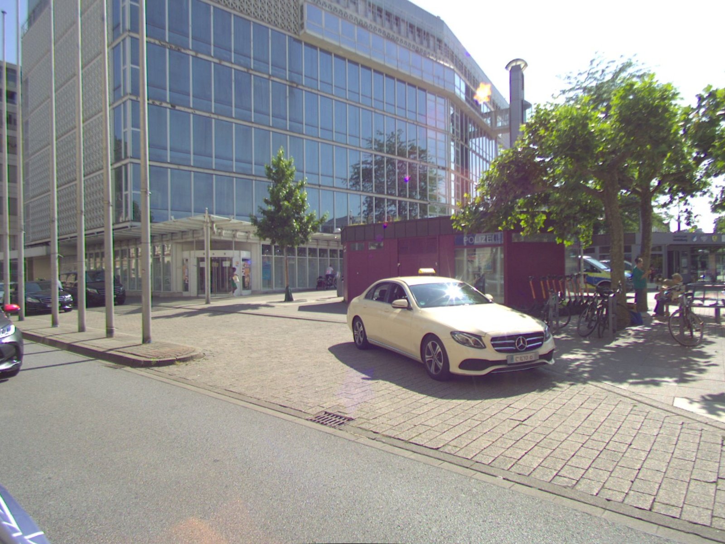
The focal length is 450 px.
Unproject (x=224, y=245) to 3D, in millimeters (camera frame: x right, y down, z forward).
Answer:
(-8900, -1667, 29147)

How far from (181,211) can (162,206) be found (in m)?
1.38

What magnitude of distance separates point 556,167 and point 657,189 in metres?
5.82

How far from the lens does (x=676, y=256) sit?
26030mm

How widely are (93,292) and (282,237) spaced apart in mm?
10476

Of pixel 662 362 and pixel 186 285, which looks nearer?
pixel 662 362

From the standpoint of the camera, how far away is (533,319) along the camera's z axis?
6.57 meters

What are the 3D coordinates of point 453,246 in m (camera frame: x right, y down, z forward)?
(3.30, -0.89, 16.40)

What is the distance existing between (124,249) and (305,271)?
1336cm

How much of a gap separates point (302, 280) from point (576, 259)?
70.1ft

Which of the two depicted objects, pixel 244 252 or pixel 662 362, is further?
pixel 244 252

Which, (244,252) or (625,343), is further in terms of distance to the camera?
(244,252)

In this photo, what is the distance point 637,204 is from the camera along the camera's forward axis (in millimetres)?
14746

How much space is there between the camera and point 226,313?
57.3 feet

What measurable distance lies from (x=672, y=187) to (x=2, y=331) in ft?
60.2

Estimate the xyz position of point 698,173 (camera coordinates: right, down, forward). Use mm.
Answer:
(8975, -2564, 12223)

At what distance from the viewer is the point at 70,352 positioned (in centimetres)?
975

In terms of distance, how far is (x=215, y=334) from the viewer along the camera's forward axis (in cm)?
1201

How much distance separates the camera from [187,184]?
32.9 meters

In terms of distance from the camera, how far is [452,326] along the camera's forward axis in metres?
6.35

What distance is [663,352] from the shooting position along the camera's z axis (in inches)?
308

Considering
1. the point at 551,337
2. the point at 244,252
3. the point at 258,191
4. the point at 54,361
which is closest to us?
the point at 551,337

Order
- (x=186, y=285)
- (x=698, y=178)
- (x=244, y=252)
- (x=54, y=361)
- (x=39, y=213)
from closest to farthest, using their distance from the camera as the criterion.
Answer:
(x=54, y=361) → (x=698, y=178) → (x=186, y=285) → (x=244, y=252) → (x=39, y=213)
